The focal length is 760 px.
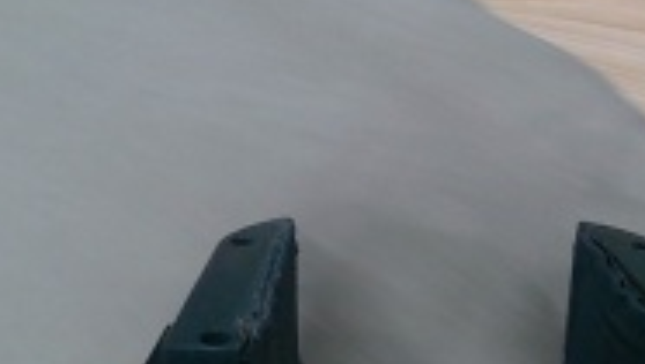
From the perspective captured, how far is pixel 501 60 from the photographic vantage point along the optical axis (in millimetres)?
203

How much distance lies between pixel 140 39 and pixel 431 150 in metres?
0.097

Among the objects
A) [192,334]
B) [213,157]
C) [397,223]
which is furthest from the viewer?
[213,157]

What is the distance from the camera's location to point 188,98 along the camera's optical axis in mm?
209

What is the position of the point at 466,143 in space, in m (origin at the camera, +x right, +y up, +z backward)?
(0.035, 0.009, -0.182)

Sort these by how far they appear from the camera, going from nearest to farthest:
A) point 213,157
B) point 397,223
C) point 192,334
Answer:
point 192,334 → point 397,223 → point 213,157

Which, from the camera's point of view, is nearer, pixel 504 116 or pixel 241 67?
pixel 504 116

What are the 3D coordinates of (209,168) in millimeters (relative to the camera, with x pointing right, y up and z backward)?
(-28, 3, -192)

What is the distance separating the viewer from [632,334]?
3.21 inches

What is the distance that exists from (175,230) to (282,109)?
4.3cm

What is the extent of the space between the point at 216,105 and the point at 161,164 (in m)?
0.023

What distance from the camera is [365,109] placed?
0.196 m

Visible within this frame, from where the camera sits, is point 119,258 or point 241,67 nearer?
point 119,258

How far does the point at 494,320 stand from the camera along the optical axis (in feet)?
0.476

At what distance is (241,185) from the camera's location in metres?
0.186

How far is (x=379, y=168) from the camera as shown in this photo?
18.1cm

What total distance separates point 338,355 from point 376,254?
2.7cm

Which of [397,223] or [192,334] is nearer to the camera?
[192,334]

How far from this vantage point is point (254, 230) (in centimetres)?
10.6

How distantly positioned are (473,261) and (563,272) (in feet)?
0.062

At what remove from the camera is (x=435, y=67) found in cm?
20.4

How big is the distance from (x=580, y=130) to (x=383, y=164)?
49 mm

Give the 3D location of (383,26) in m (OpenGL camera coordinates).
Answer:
(0.018, 0.044, -0.218)
